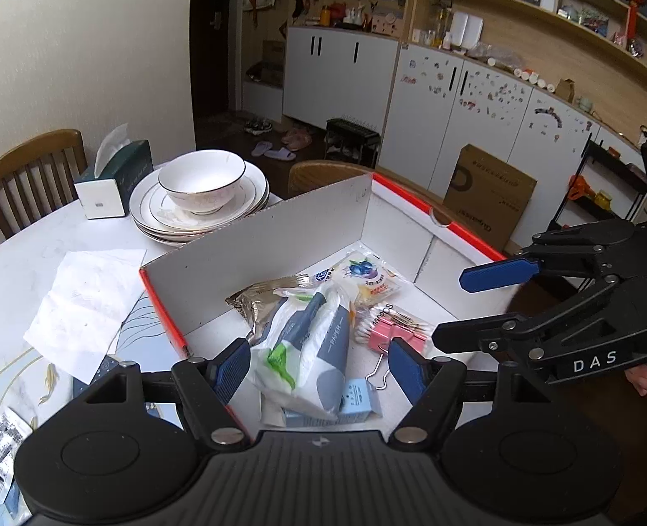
| nearer the camera, the point at 572,271 or the point at 286,254 | the point at 572,271 |
| the point at 462,134 behind the point at 158,325 (depth) | 1.248 metres |
| depth at the point at 446,117 | 1.566 metres |
| the point at 158,321 observed depth | 0.307 metres |
| the point at 462,134 → the point at 572,271 length | 1.700 metres |
